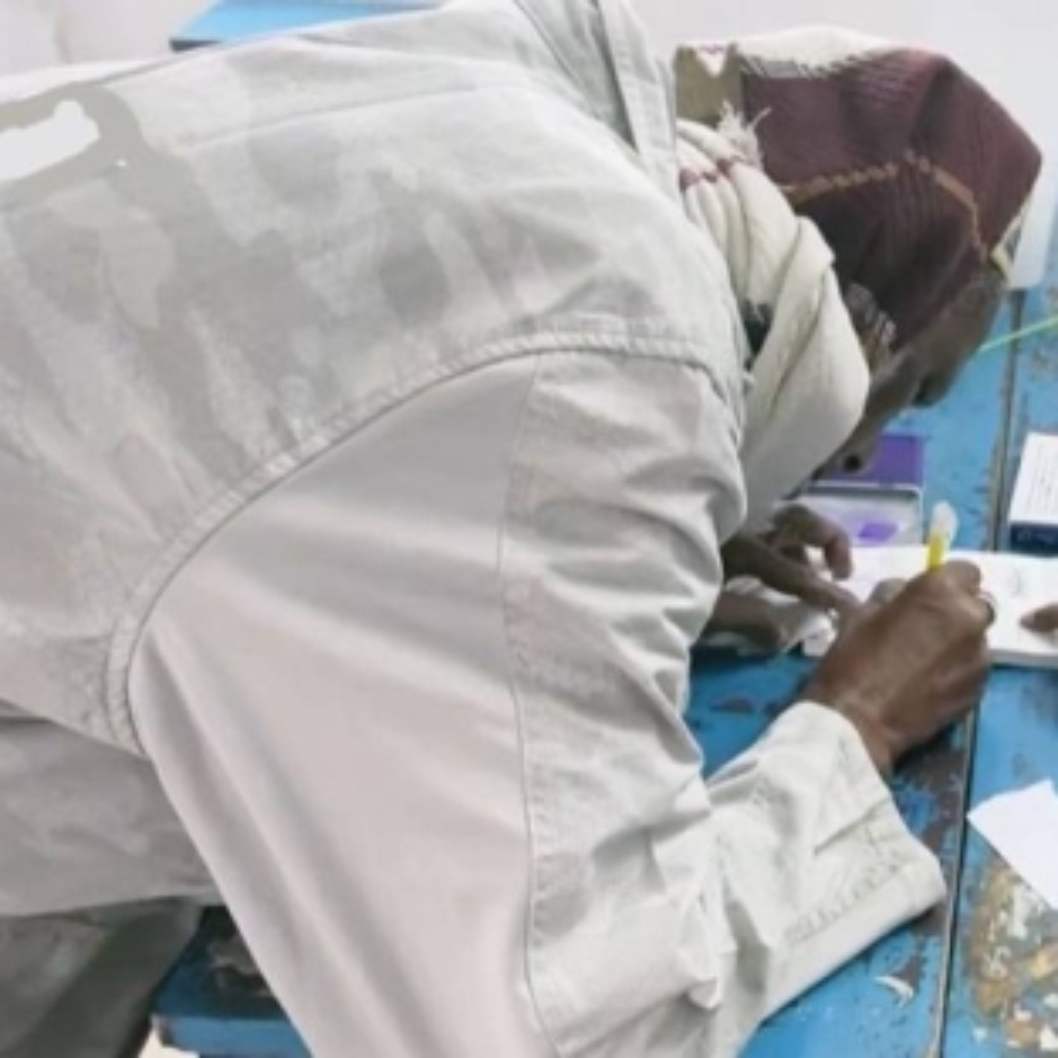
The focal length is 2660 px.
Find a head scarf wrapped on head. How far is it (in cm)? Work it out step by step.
Pixel: (843, 218)
Opposite edges: (758, 518), (863, 38)
Size in pixels = √((863 − 758)² + (518 − 38)²) = 491 px
Actual size ≈ 28.8 cm
Depth = focal length × actual size / size in pixels = 2660 × 28.8 / 491 = 156.0 cm
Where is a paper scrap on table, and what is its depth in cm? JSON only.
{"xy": [1049, 846], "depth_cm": 156.3}
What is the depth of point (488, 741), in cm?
126.4
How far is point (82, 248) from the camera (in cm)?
123.7
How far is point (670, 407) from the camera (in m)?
1.308
